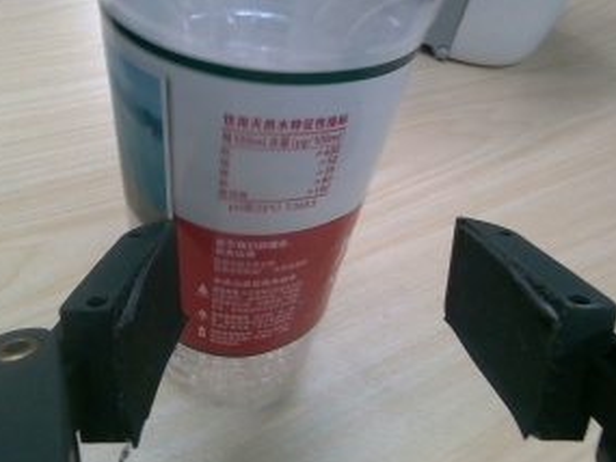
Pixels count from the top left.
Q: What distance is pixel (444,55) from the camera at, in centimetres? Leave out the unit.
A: 35.3
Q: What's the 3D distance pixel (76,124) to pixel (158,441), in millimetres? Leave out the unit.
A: 183
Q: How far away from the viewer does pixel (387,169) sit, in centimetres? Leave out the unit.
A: 26.4
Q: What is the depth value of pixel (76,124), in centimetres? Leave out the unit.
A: 25.1
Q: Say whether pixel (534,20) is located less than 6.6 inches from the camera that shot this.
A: No.
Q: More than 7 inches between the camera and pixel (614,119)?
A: Yes.
